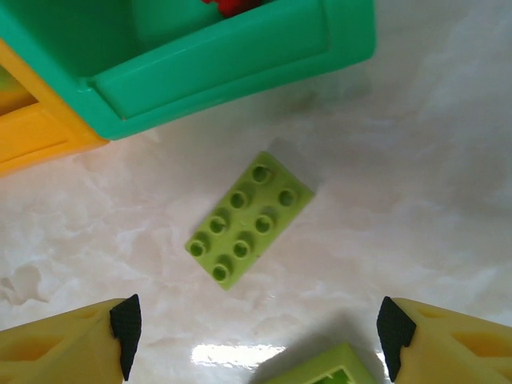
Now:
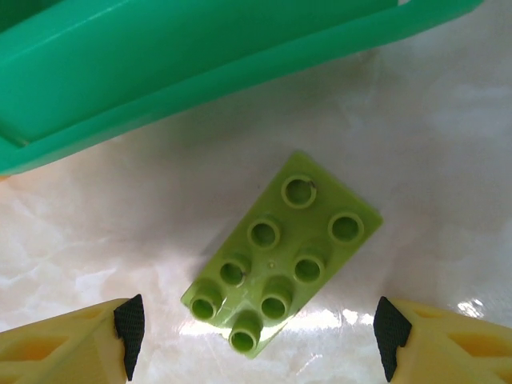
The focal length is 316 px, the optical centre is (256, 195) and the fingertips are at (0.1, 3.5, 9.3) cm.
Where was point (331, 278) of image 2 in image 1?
[279, 235]
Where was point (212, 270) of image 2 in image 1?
[205, 225]
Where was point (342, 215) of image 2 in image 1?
[283, 188]
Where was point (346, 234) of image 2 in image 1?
[286, 201]
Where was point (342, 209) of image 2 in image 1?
[284, 186]
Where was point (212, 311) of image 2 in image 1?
[202, 250]
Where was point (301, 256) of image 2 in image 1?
[259, 215]
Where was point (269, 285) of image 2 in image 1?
[239, 235]
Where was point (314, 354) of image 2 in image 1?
[270, 295]
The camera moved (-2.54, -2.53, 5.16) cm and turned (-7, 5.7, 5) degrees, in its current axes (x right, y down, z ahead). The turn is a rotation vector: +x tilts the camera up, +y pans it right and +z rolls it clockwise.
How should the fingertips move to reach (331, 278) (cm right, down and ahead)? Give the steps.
In image 1: (279, 235)
Lens distortion: small
Without the rotation = (279, 235) rotated by (7, -5.7, -5) degrees = (249, 195)
Disparity in y = 195 - 278 = -83 px
Pixels from centre = 195 - 195 = 0 px
Depth = (focal length · move down - pixels from centre · move ahead) / disparity = (316 · (-2.53) - 0 · 5.16) / (-83) = (-799.48 - 0) / (-83) = -799.48 / (-83) = 9.6 cm
Right of the camera = (x - centre x) · depth / focal length = (331 - 256) · 9.6 / 316 = 2.3 cm
Down from the camera = (y - centre y) · depth / focal length = (278 - 195) · 9.6 / 316 = 2.5 cm
From the fingertips = (right, down, depth) - fingertips = (2.3, 2.5, 9.6) - (0.1, 3.5, 9.3) = (2.2, -1.0, 0.3) cm
Between the fingers? maybe
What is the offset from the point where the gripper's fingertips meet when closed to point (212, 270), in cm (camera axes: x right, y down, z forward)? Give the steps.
In image 1: (205, 225)
Lens distortion: small
Without the rotation = (205, 225) rotated by (7, -5.7, -5) degrees = (174, 192)
Disparity in y = 192 - 270 = -78 px
Pixels from centre = 192 - 195 = -3 px
Depth = (focal length · move down - pixels from centre · move ahead) / disparity = (316 · (-2.53) - (-3) · 5.16) / (-78) = (-799.48 - (-15.48)) / (-78) = -784 / (-78) = 10.1 cm
Right of the camera = (x - centre x) · depth / focal length = (212 - 256) · 10.1 / 316 = -1.4 cm
Down from the camera = (y - centre y) · depth / focal length = (270 - 195) · 10.1 / 316 = 2.4 cm
From the fingertips = (right, down, depth) - fingertips = (-1.4, 2.4, 10.1) - (0.1, 3.5, 9.3) = (-1.5, -1.1, 0.8) cm
Between the fingers? maybe
